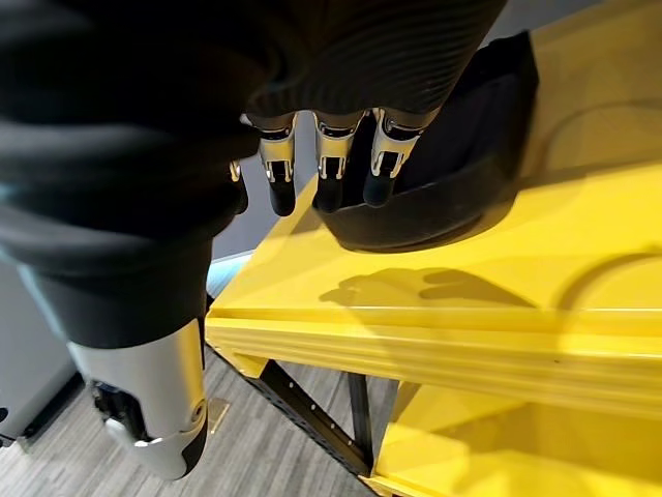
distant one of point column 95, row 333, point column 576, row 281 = point column 576, row 281
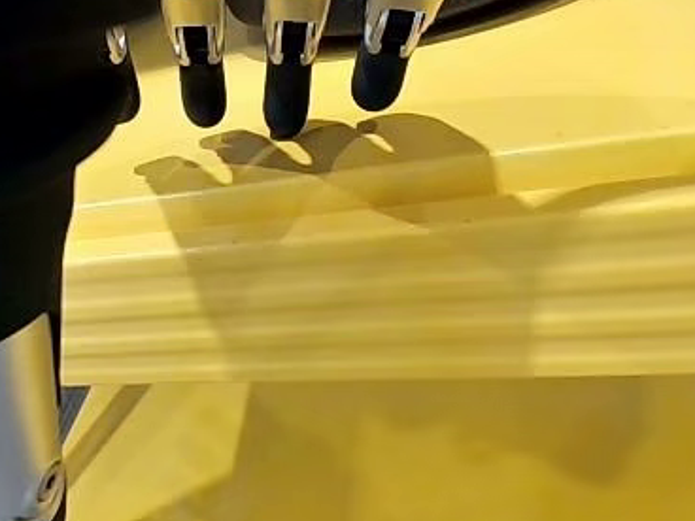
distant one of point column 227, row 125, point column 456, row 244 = point column 227, row 125
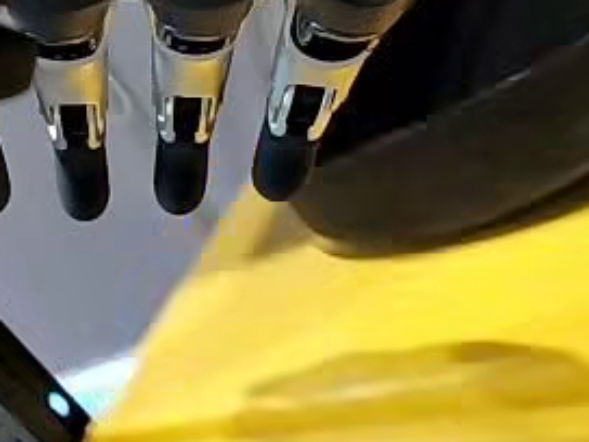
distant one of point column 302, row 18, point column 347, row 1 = point column 302, row 18
